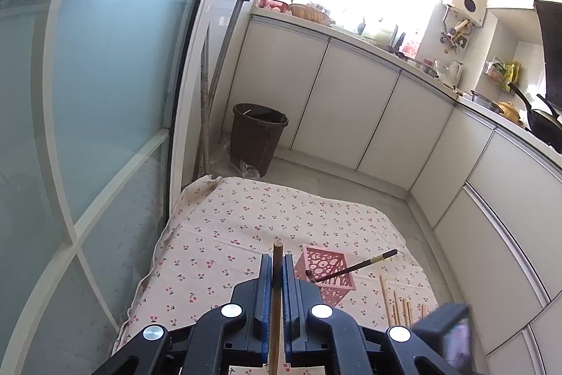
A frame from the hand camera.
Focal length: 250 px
- nearest to cam (the cherry-print cloth|the pink perforated holder): The pink perforated holder.
- the brown waste bin @ (257, 131) to the pink perforated holder @ (324, 261) straight line: 750 mm.
- the brown waste bin observed depth: 1017 mm.
- the brown waste bin_width: 212 mm.
